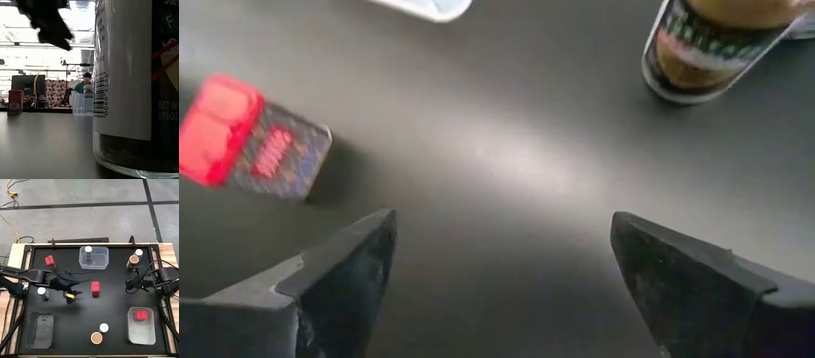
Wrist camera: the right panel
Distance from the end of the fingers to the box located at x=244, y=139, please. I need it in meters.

about 0.191 m

